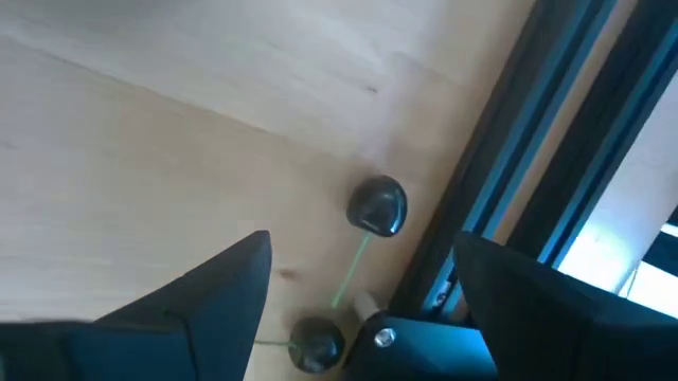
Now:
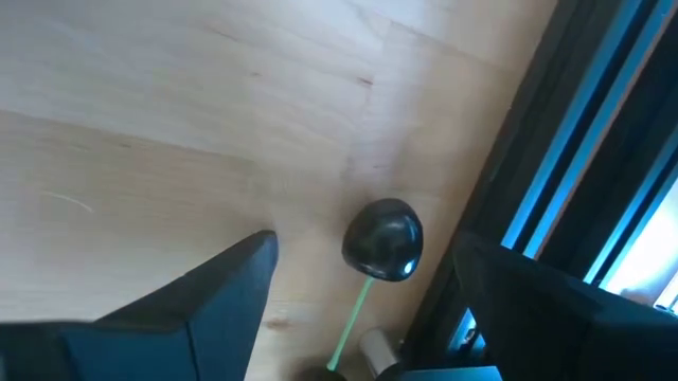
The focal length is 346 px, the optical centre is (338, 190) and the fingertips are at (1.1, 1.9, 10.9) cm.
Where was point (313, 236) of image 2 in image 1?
[324, 201]
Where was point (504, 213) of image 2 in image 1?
[471, 196]
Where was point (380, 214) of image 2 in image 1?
[376, 183]
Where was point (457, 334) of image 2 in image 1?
[431, 294]
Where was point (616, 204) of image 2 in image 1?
[559, 200]
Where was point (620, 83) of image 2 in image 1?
[557, 98]
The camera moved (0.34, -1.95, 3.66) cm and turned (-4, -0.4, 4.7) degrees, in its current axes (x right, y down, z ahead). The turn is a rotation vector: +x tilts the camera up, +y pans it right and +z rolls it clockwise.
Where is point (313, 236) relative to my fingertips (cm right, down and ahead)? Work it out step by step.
In image 1: (324, 201)
Lens distortion: small
Corrected for the turn = (324, 201) rotated by (4, 0.4, -4.7) degrees = (326, 178)
Disparity in y = 178 − 236 = -58 px
Pixels from centre = 178 − 190 = -12 px
Depth = (focal length × move down − pixels from centre × move ahead) / disparity = (346 × (-1.95) − (-12) × 3.66) / (-58) = (-674.7 − (-43.92)) / (-58) = -630.78 / (-58) = 10.9 cm
Right of the camera = (x − centre x) × depth / focal length = (313 − 338) × 10.9 / 346 = -0.8 cm
Down from the camera = (y − centre y) × depth / focal length = (236 − 190) × 10.9 / 346 = 1.4 cm
Offset = (right, down, depth) − fingertips = (-0.8, 1.4, 10.9) − (1.1, 1.9, 10.9) = (-1.9, -0.5, 0.0) cm
If I closed now, would that point be between the fingertips? yes
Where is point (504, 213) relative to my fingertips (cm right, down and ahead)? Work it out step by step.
In image 1: (471, 196)
Lens distortion: small
Corrected for the turn = (471, 196) rotated by (4, 0.4, -4.7) degrees = (473, 161)
Disparity in y = 161 − 213 = -52 px
Pixels from centre = 161 − 190 = -29 px
Depth = (focal length × move down − pixels from centre × move ahead) / disparity = (346 × (-1.95) − (-29) × 3.66) / (-52) = (-674.7 − (-106.14)) / (-52) = -568.56 / (-52) = 10.9 cm
Right of the camera = (x − centre x) × depth / focal length = (504 − 338) × 10.9 / 346 = 5.2 cm
Down from the camera = (y − centre y) × depth / focal length = (213 − 190) × 10.9 / 346 = 0.7 cm
Offset = (right, down, depth) − fingertips = (5.2, 0.7, 10.9) − (1.1, 1.9, 10.9) = (4.1, -1.2, 0.0) cm
If I closed now, would that point be between the fingertips? maybe
